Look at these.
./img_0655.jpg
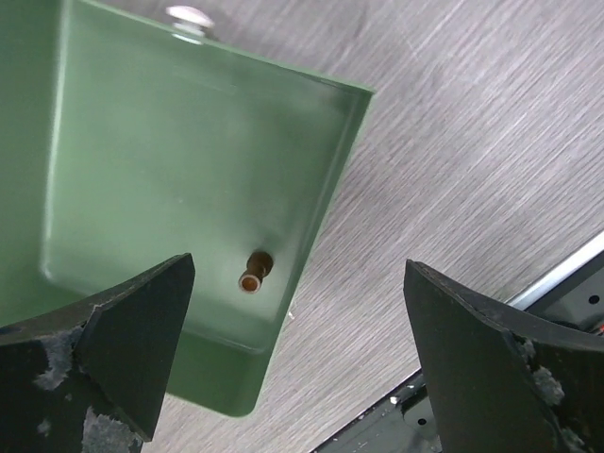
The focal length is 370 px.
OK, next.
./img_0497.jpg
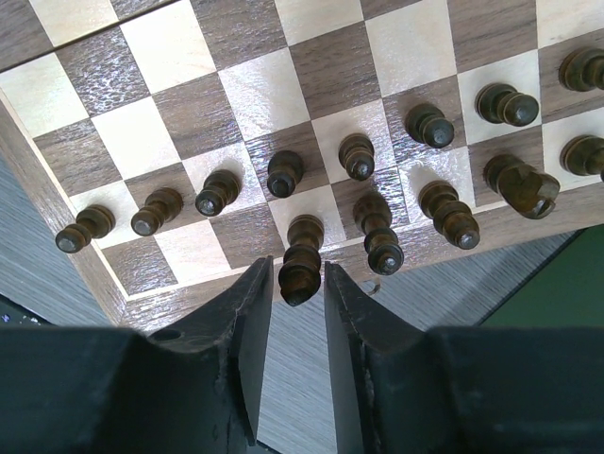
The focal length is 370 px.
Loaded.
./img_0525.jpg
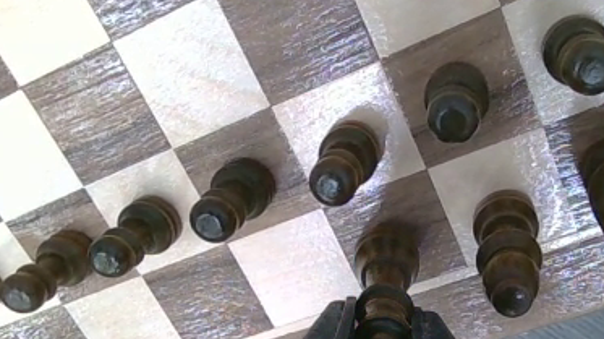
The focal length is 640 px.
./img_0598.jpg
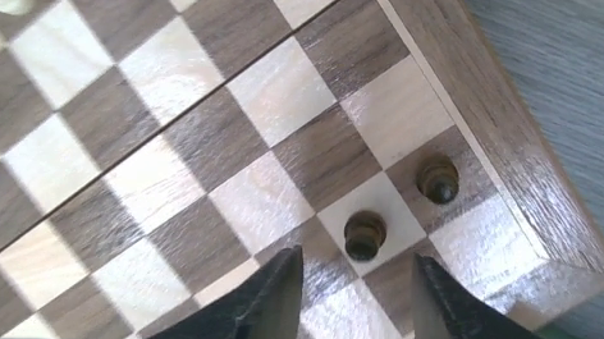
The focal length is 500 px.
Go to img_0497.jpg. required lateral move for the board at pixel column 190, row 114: Left
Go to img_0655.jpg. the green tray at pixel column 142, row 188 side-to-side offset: Left: 10.3 cm
